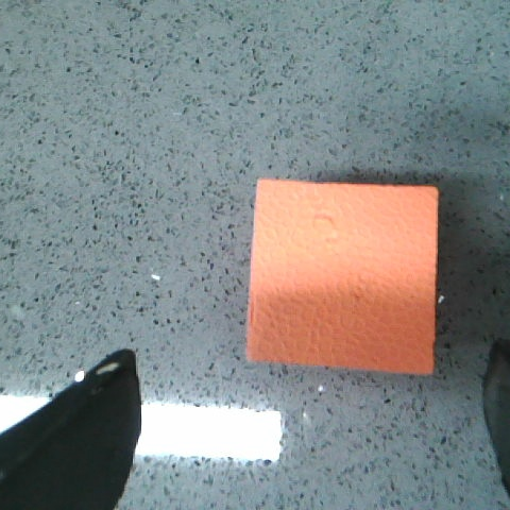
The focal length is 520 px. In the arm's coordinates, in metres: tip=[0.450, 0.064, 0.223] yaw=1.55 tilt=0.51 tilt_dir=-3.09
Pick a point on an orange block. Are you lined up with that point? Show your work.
Orange block: pixel (343, 257)
Going straight down, the gripper lands at: (329, 367)
Gap right in the image ≈ 0.005 m
Gap up in the image ≈ 0.035 m
Image right, in the arm's axes = (cos(yaw), sin(yaw)) = (cos(1.55), sin(1.55)) = (0.021, 1.000)
Image up, in the arm's axes = (-sin(yaw), cos(yaw)) = (-1.000, 0.021)
Move = gap right × image right + gap up × image up = 0.005 × (0.021, 1.000) + 0.035 × (-1.000, 0.021) = (-0.035, 0.006) m
New position = tip + move = (0.450, 0.064) + (-0.035, 0.006) = (0.415, 0.070) m
Length of the move = √((-0.035)² + 0.006²) = 0.036 m
Lined up (within 0.02 m)? 0.036 ≥ 0.02, so no
